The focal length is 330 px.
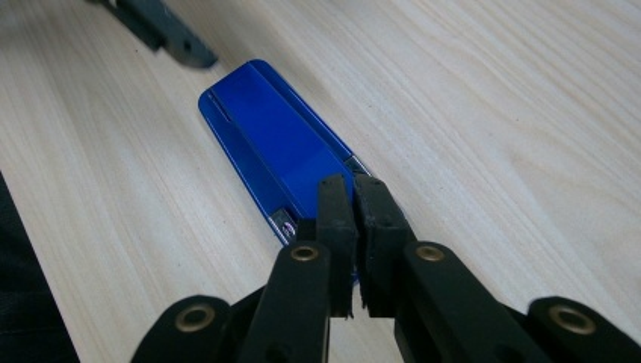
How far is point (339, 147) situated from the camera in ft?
0.564

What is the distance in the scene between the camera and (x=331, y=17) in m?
0.206

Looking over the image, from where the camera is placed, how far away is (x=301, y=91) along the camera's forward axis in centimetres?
19.3

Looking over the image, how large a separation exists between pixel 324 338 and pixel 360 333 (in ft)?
0.380

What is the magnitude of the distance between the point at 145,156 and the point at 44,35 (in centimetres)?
12.2

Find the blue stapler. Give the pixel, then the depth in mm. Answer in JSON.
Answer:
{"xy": [275, 139], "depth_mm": 167}

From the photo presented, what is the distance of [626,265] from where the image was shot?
15.6cm

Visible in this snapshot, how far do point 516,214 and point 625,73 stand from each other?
0.346 feet

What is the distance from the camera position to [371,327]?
0.513ft

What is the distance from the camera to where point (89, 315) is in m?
0.168

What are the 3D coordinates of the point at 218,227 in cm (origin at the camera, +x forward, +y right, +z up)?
(17.5, -5.4, -2.4)

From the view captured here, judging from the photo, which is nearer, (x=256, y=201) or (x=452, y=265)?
(x=452, y=265)

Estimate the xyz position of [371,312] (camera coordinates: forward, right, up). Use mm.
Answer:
(81, 13, -32)

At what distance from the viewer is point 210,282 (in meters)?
0.168

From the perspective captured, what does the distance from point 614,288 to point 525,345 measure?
0.153m

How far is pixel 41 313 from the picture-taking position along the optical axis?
192 mm

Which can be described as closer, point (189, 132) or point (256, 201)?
point (256, 201)

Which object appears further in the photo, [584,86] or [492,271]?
[584,86]
